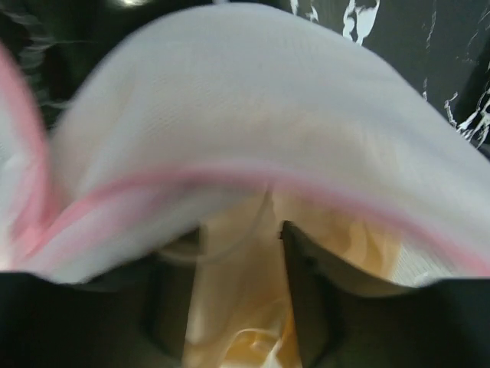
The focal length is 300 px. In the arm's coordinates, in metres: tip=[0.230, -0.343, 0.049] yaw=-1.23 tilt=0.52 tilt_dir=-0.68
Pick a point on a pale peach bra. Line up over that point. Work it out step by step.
Pale peach bra: at (208, 105)
Where the gripper would land: (242, 225)
Offset right in the picture ≈ -0.015 m
Offset up in the picture ≈ 0.065 m
Picture right, in the arm's axes = (cos(yaw), sin(yaw)) = (cos(-1.23), sin(-1.23)) = (0.334, -0.942)
Picture up, in the arm's axes = (-sin(yaw), cos(yaw)) = (0.942, 0.334)
Move = offset right × picture right + offset up × picture up = -0.015 × (0.334, -0.942) + 0.065 × (0.942, 0.334) = (0.056, 0.036) m
Target = tip + move = (0.230, -0.343) + (0.056, 0.036) = (0.286, -0.307) m
Length of the move = √(0.056² + 0.036²) = 0.067 m
Lined up already (within 0.02 m)? 0.067 ≥ 0.02, so no
